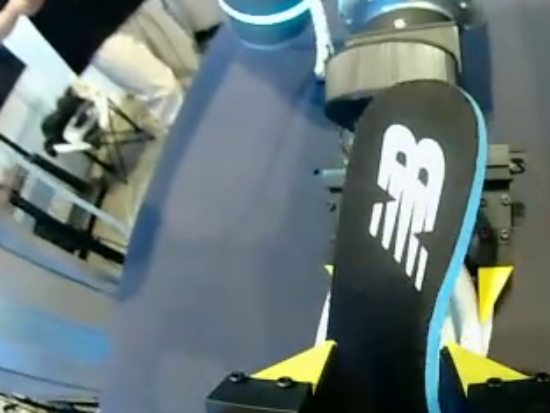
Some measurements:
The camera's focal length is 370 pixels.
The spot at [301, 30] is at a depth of 336 millimeters.
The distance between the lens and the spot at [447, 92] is 120 millimeters.
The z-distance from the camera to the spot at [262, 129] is 429 millimeters.
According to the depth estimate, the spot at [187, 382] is 340 millimeters from the camera.
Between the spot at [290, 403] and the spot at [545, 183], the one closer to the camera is the spot at [290, 403].
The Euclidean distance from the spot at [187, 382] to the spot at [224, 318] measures 81 millimeters.
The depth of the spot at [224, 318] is 343 millimeters.
